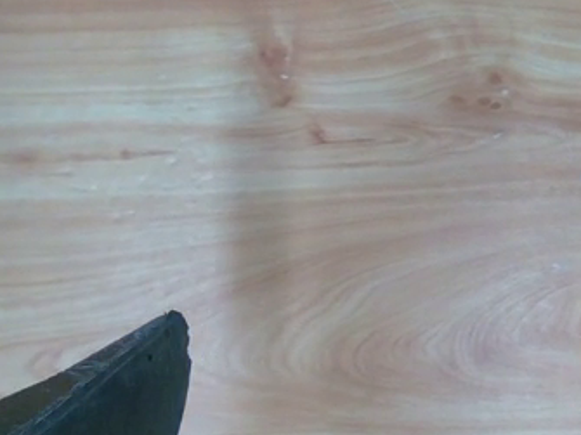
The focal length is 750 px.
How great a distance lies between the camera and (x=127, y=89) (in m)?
0.310

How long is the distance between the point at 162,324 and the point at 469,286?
199mm

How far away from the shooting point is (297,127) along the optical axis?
31.0cm

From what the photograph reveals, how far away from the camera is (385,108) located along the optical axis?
31.0 centimetres

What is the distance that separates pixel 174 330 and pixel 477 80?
0.690 ft

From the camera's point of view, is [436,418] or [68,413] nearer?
[68,413]

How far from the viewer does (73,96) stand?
0.310m

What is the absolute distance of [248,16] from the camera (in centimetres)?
31.0

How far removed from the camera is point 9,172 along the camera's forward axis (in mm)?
310

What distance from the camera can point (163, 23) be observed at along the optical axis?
0.310m

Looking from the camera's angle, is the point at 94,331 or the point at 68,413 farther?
the point at 94,331

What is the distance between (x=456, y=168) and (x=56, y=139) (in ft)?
0.528

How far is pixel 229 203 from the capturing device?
0.310 metres

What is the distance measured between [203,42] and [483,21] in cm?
11.5

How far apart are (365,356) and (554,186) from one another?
10.9cm

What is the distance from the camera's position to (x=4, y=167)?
1.017 ft

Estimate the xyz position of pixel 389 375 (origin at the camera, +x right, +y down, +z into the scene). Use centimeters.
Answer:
(4.2, 6.7, 31.1)

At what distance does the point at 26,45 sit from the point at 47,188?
0.055 m

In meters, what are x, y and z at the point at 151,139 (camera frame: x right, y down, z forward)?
(-0.054, -0.031, 0.310)

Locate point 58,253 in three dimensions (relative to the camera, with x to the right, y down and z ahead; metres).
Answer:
(-0.090, 0.015, 0.310)
